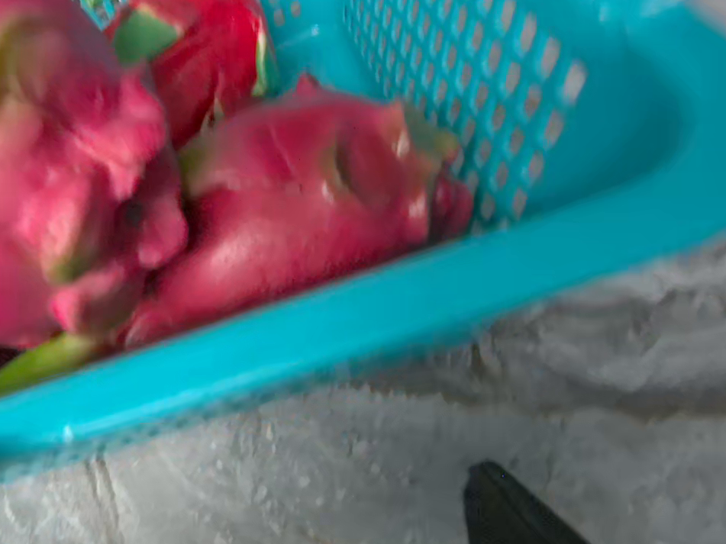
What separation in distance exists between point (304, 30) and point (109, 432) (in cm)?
27.2

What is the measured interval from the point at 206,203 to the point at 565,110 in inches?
3.77

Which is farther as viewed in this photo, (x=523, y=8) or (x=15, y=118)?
(x=523, y=8)

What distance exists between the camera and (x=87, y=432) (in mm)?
94

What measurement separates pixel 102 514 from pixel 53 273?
0.13 meters

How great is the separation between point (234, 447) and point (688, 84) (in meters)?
0.16

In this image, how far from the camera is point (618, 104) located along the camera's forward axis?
0.433 ft

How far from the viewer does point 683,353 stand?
208 millimetres

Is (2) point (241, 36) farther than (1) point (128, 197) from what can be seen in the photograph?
Yes

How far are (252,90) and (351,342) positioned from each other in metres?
0.16

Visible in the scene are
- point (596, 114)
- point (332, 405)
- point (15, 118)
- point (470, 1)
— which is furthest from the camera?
point (332, 405)

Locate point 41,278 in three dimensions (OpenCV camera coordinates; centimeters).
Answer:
(-7.0, 0.2, 9.9)

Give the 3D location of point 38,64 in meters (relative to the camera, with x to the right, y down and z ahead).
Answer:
(-0.066, -0.040, 0.089)

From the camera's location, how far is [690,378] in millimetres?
203

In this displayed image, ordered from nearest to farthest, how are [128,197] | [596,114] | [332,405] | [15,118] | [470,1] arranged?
[15,118] → [128,197] → [596,114] → [470,1] → [332,405]

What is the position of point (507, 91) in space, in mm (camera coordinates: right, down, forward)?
(42, -53, 171)

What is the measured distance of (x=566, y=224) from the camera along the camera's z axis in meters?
0.11

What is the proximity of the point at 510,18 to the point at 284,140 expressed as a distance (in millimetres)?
73

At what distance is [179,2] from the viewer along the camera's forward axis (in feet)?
0.65

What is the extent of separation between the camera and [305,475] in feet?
0.63

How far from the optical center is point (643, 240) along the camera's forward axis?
104 mm

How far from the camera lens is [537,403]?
0.660 feet

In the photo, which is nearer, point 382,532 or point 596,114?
point 596,114
